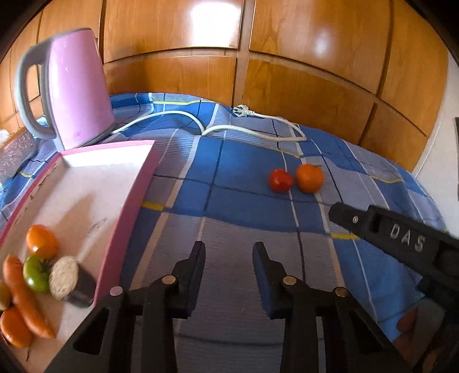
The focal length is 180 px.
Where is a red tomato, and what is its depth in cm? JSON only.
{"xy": [280, 180], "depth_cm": 19.8}
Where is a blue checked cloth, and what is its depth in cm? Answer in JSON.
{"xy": [244, 206], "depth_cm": 18.4}
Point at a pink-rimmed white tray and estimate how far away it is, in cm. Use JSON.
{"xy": [138, 183], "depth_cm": 14.8}
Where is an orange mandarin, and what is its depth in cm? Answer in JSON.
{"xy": [309, 178], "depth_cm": 20.0}
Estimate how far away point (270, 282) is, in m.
0.08
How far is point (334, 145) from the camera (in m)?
0.34
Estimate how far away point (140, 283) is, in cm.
11.1
